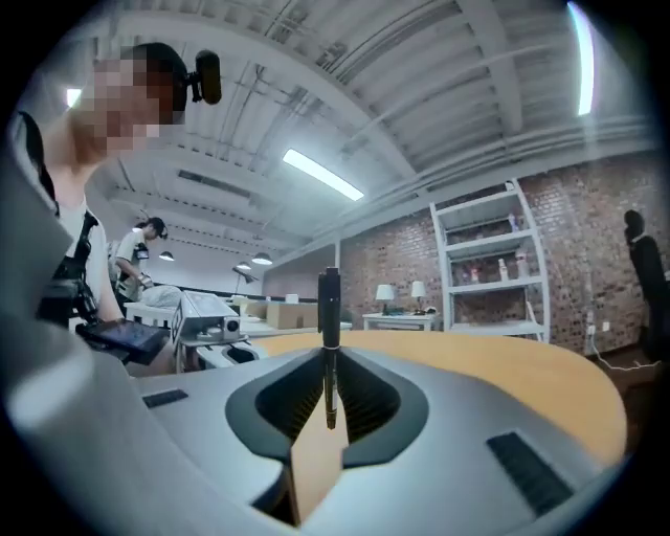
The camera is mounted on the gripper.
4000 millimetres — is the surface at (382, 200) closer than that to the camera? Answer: yes
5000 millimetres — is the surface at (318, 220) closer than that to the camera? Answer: yes
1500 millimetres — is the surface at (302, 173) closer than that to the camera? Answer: no
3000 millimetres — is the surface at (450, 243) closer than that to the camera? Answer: yes
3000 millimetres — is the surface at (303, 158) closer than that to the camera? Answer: yes
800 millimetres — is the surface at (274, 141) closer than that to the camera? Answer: no
